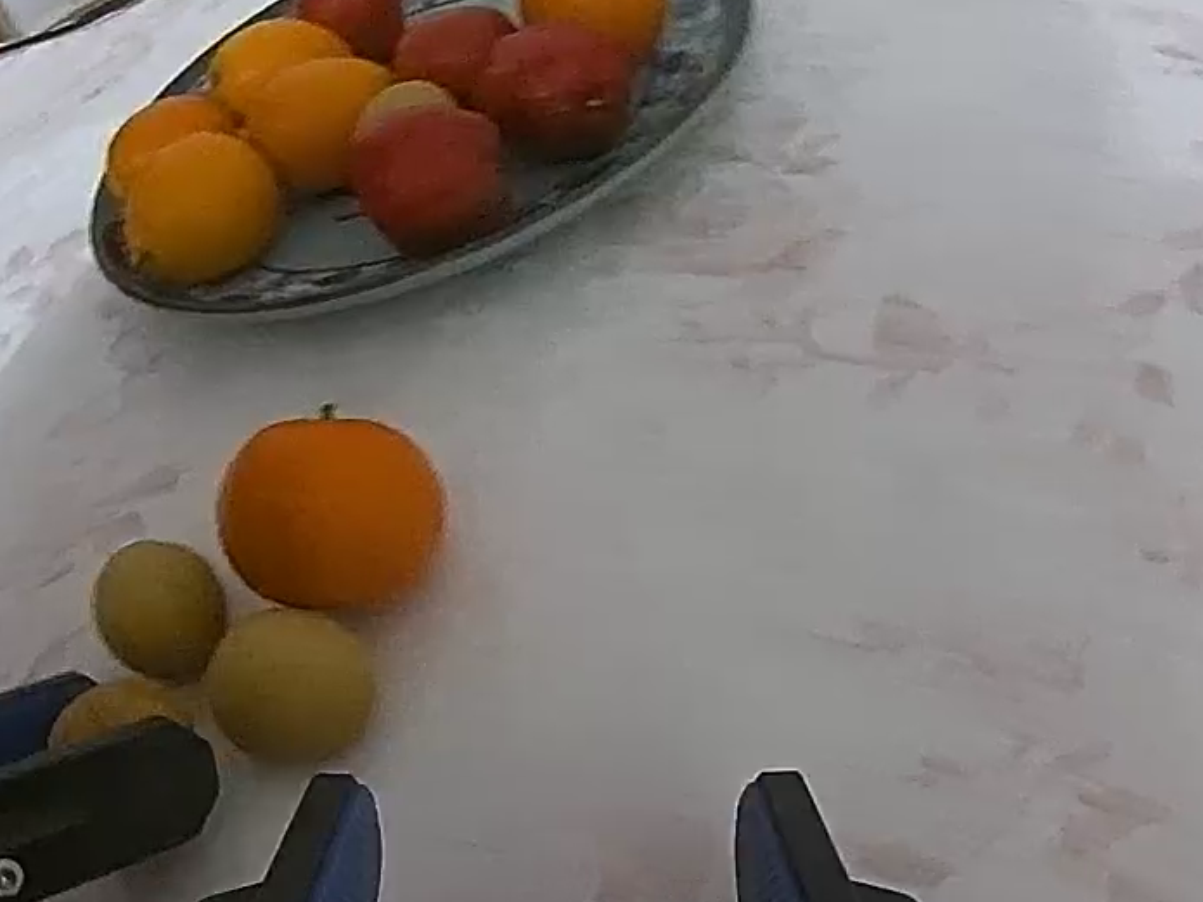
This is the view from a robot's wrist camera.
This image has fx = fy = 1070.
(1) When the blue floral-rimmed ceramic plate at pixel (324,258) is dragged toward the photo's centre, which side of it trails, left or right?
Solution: left
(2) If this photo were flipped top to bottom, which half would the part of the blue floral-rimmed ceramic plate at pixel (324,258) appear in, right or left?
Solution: left
